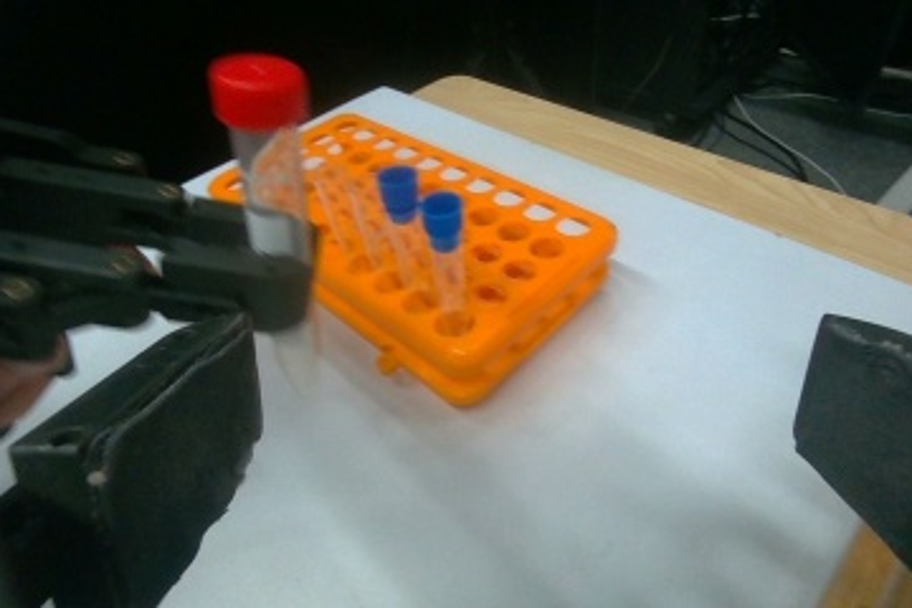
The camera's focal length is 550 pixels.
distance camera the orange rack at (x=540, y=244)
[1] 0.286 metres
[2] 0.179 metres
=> 1
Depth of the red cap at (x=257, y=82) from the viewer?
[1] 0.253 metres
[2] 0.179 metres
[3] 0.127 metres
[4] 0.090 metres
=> 3
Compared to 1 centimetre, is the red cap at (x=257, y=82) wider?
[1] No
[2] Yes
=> 2
